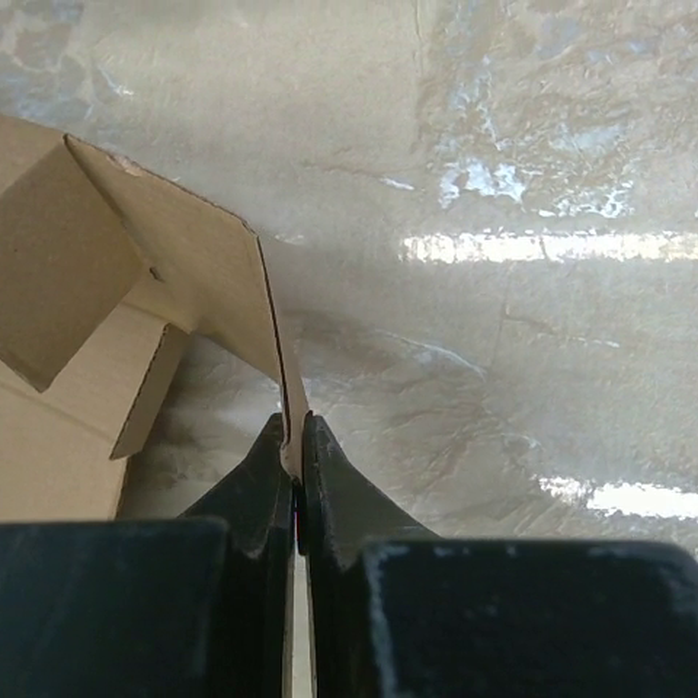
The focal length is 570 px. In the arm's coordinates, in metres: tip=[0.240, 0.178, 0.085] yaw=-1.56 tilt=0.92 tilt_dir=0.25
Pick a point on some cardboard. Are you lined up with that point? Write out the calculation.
Cardboard: at (5, 250)
Spot straight below the gripper: (359, 406)
Error right in the picture ≈ -0.056 m
Error up in the picture ≈ 0.041 m
Picture right, in the arm's axes = (cos(yaw), sin(yaw)) = (cos(-1.56), sin(-1.56)) = (0.011, -1.000)
Picture up, in the arm's axes = (-sin(yaw), cos(yaw)) = (1.000, 0.011)
Move = error right * picture right + error up * picture up = -0.056 * (0.011, -1.000) + 0.041 * (1.000, 0.011) = (0.040, 0.056) m
Target = tip + move = (0.240, 0.178) + (0.040, 0.056) = (0.280, 0.234) m
Length of the move = sqrt(0.040^2 + 0.056^2) = 0.069 m
Lined up (within 0.02 m)? 0.069 >= 0.02, so no
